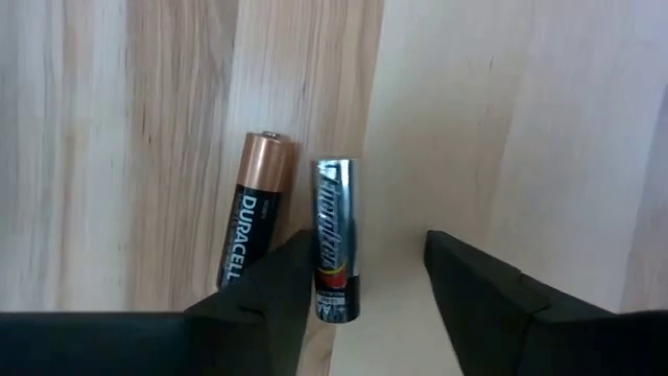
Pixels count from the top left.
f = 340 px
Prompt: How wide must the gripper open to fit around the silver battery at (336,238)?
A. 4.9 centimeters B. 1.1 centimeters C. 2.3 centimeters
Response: B. 1.1 centimeters

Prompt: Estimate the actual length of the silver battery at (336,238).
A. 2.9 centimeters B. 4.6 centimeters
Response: B. 4.6 centimeters

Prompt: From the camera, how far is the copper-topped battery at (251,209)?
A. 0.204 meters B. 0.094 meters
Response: B. 0.094 meters

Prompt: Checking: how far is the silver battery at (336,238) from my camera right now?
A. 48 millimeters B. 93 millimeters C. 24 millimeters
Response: B. 93 millimeters

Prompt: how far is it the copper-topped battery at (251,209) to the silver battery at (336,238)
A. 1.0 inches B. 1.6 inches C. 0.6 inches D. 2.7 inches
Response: A. 1.0 inches

